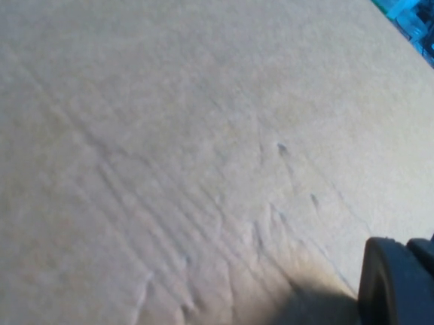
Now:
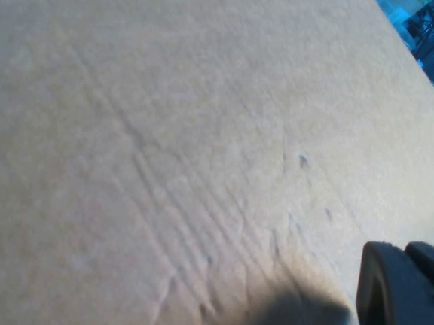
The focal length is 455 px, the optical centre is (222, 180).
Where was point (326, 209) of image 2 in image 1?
[311, 194]
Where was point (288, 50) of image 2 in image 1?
[256, 41]
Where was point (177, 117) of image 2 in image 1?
[142, 122]
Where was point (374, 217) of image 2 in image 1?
[364, 195]
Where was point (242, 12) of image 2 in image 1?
[204, 9]
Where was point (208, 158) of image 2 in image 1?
[178, 159]
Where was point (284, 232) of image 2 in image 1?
[266, 222]
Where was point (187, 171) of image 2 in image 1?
[157, 175]
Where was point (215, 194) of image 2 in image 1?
[189, 194]
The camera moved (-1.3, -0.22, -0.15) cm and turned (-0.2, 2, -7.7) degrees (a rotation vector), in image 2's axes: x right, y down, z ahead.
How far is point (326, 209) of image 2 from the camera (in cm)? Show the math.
Match in image 1: (311, 194)
Lens distortion: small
Without the rotation = (311, 194) rotated by (0.2, -2, 7.7) degrees = (292, 203)
Shift in x = 292 − 326 = -34 px
Pixels from centre = 292 − 222 = 70 px
Depth = (focal length × move right − pixels from centre × move ahead) ÷ shift = (455 × (-1.3) − 70 × (-0.15)) ÷ (-34) = (-591.5 − (-10.5)) ÷ (-34) = -581 ÷ (-34) = 17.1 cm
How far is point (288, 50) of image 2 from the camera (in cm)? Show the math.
Match in image 1: (256, 41)
Lens distortion: small
Without the rotation = (256, 41) rotated by (0.2, -2, 7.7) degrees = (259, 44)
Shift in x = 259 − 288 = -29 px
Pixels from centre = 259 − 222 = 37 px
Depth = (focal length × move right − pixels from centre × move ahead) ÷ shift = (455 × (-1.3) − 37 × (-0.15)) ÷ (-29) = (-591.5 − (-5.55)) ÷ (-29) = -585.95 ÷ (-29) = 20.2 cm
